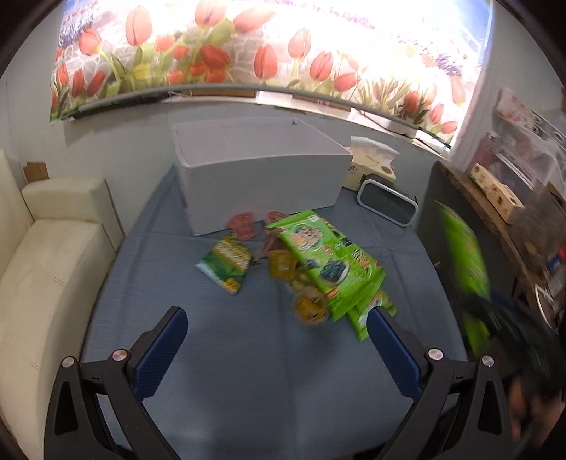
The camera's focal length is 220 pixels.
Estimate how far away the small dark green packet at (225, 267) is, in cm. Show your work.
True span ~ 6.3 cm
Edge pixels: (214, 281), (245, 246)
Span in the image = sqrt((245 - 214)**2 + (281 - 246)**2) = 47 px
Distance from the camera = focal length * true span / span in the image = 220 * 6.3 / 47 = 29.5 cm
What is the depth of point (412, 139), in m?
0.638
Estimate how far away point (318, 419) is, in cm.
17.7
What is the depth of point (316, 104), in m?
0.637
